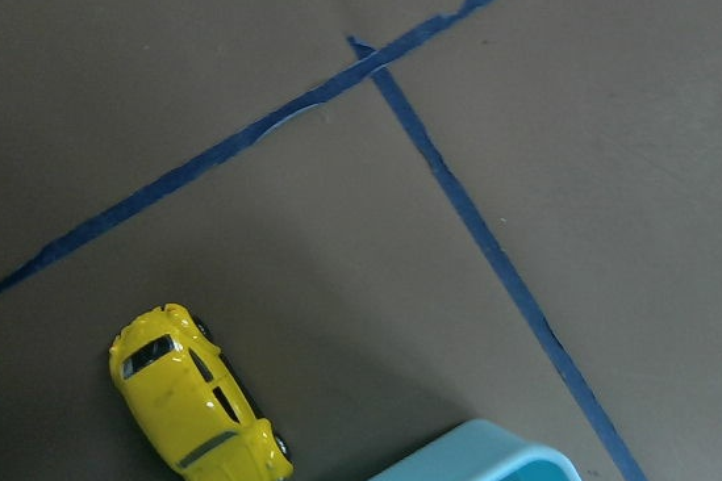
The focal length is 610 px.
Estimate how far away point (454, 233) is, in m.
0.32
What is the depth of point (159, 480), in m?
0.31
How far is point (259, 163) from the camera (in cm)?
31.5
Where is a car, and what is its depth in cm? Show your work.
Pixel: (175, 380)
Edge pixels: (150, 442), (239, 383)
Size in the image = √((239 - 150)² + (442 - 383)²) = 107 px
Actual size ≈ 4.8 cm
Distance = focal length × actual size / size in the image = 610 × 4.8 / 107 = 27.4 cm
